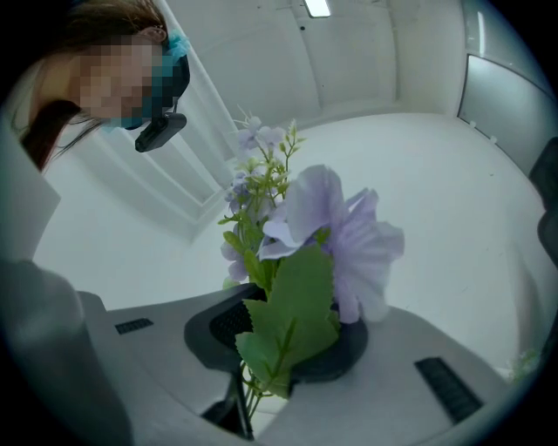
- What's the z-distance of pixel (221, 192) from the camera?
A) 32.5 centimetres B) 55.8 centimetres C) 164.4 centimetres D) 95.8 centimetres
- D)
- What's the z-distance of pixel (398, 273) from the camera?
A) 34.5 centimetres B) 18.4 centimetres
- A)
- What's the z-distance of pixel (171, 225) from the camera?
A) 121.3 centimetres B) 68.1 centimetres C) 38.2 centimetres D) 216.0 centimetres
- B)
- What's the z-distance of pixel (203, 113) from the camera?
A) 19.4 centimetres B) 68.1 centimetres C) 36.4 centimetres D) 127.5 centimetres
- B)
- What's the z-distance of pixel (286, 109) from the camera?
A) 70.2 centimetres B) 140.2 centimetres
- B)
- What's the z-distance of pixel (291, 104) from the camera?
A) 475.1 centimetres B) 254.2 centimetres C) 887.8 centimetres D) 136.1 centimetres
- D)
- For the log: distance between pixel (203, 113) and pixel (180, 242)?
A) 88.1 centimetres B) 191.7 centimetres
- A)
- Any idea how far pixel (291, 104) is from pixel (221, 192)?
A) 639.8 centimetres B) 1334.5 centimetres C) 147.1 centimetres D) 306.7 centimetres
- C)
